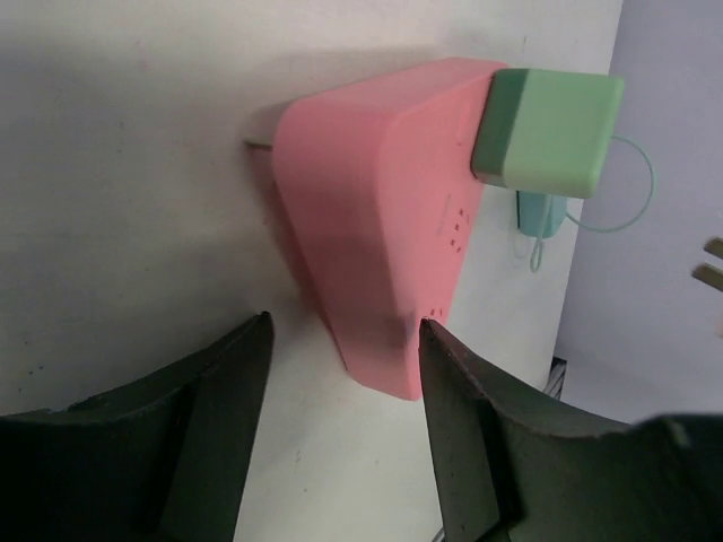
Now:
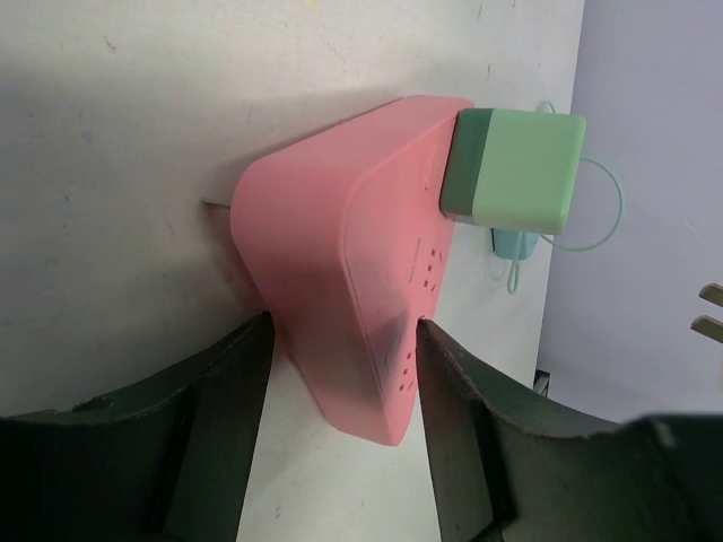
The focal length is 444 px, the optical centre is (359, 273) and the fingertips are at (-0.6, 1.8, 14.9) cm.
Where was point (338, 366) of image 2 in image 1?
[364, 314]
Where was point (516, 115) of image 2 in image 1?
[553, 75]
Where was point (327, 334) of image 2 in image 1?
[356, 278]
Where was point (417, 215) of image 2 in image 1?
[448, 169]
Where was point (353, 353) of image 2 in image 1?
[379, 299]
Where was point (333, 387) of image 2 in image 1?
[358, 338]
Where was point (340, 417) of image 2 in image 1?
[362, 370]
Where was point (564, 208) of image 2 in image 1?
[595, 170]
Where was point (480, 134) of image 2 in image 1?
[515, 93]
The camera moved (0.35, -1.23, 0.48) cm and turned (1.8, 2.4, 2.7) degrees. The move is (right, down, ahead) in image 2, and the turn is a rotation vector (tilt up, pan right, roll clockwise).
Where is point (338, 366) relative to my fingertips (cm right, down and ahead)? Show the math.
Match in image 1: (364, 314)
Lens distortion: small
With the camera's turn undone = (364, 314) rotated by (-1.8, -2.4, -2.7) degrees = (348, 328)
Shift in y = 328 − 366 = -38 px
Pixels from centre = 328 − 273 = 55 px
Depth = (focal length × move down − pixels from centre × move ahead) / shift = (444 × (-1.23) − 55 × 0.48) / (-38) = (-546.12 − 26.4) / (-38) = -572.52 / (-38) = 15.1 cm
Right of the camera = (x − centre x) × depth / focal length = (338 − 359) × 15.1 / 444 = -0.7 cm
Down from the camera = (y − centre y) × depth / focal length = (366 − 273) × 15.1 / 444 = 3.2 cm
Offset = (right, down, depth) − fingertips = (-0.7, 3.2, 15.1) − (-0.6, 1.8, 14.9) = (-0.1, 1.4, 0.2) cm
Between the fingers? maybe
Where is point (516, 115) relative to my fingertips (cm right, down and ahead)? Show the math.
Match in image 1: (553, 75)
Lens distortion: small
With the camera's turn undone = (553, 75) rotated by (-1.8, -2.4, -2.7) degrees = (520, 86)
Shift in y = 86 − 115 = -29 px
Pixels from centre = 86 − 273 = -187 px
Depth = (focal length × move down − pixels from centre × move ahead) / shift = (444 × (-1.23) − (-187) × 0.48) / (-29) = (-546.12 − (-89.76)) / (-29) = -456.36 / (-29) = 15.7 cm
Right of the camera = (x − centre x) × depth / focal length = (516 − 359) × 15.7 / 444 = 5.6 cm
Down from the camera = (y − centre y) × depth / focal length = (115 − 273) × 15.7 / 444 = -5.6 cm
Offset = (right, down, depth) − fingertips = (5.6, -5.6, 15.7) − (-0.6, 1.8, 14.9) = (6.2, -7.4, 0.8) cm
Between the fingers? no
